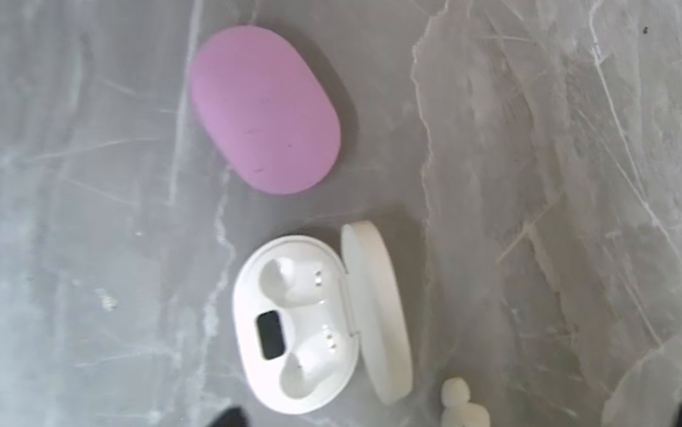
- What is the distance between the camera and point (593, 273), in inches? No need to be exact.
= 10
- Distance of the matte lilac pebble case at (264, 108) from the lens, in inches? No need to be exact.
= 7
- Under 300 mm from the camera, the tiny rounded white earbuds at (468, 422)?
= yes
